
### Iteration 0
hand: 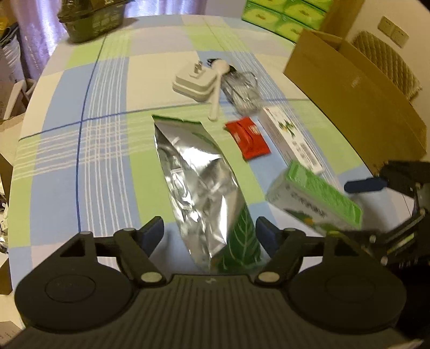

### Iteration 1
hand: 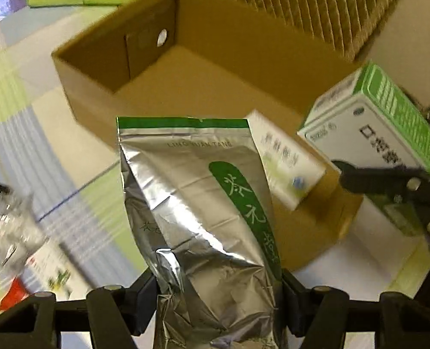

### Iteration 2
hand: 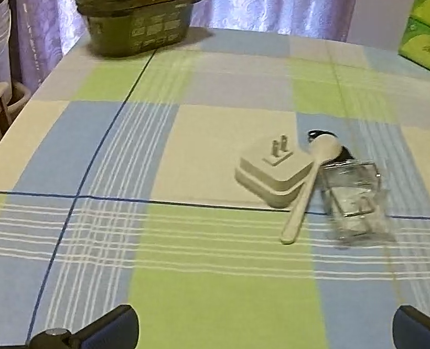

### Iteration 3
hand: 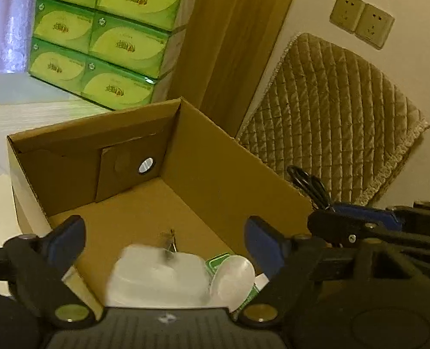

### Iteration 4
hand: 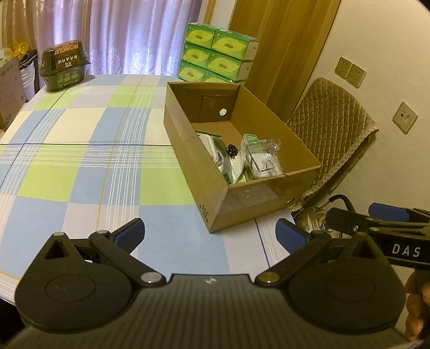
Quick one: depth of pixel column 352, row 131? ~62 cm
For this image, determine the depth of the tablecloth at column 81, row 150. ~41 cm
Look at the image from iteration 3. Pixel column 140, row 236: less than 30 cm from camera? no
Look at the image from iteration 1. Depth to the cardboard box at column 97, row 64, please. ~36 cm
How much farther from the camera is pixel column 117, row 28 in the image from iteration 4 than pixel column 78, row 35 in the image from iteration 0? 82 cm
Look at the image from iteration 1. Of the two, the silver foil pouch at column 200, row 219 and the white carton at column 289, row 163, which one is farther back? the white carton
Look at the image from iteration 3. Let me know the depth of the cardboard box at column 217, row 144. ~36 cm
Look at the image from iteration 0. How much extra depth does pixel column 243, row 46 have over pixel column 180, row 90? ~14 cm
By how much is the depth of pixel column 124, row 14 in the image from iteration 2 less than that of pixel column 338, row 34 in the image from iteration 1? 20 cm
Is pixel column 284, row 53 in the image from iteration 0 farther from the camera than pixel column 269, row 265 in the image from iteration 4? yes
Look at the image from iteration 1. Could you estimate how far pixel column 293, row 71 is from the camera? ~40 cm
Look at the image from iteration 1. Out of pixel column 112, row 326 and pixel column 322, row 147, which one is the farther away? pixel column 322, row 147
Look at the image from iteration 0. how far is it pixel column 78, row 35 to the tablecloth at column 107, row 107 ~30 cm
